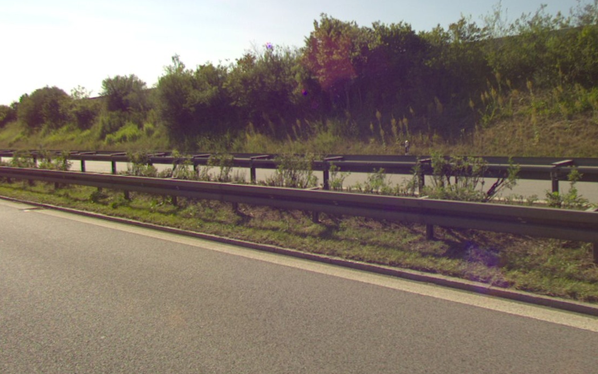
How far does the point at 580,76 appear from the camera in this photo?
2397cm

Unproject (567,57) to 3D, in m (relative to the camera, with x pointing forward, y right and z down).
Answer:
(24.71, 12.87, -6.02)

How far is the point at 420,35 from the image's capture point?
3120 centimetres

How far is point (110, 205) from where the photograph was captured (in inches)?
482

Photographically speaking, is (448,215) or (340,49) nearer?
(448,215)

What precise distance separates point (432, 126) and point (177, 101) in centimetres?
2360

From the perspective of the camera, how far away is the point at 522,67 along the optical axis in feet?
89.2

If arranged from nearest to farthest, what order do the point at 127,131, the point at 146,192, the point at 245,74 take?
the point at 146,192
the point at 245,74
the point at 127,131

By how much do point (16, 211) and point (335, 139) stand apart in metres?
20.1

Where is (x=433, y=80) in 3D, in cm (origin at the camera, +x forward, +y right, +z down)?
(2912, 743, -575)

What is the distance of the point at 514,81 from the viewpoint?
1063 inches

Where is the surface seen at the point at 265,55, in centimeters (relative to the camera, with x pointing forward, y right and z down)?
(4019, -250, -958)

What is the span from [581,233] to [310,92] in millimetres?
30963

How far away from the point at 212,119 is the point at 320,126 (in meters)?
12.0

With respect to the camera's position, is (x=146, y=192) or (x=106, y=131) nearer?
(x=146, y=192)

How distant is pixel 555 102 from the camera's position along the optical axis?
2391 centimetres

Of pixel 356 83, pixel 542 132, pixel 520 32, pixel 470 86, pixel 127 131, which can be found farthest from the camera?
pixel 127 131

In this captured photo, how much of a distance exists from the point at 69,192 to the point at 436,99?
790 inches

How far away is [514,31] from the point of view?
27.2 m

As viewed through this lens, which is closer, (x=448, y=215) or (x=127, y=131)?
(x=448, y=215)

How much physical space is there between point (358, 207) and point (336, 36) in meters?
28.0

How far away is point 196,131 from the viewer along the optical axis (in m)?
43.4

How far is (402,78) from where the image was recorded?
30.5 meters
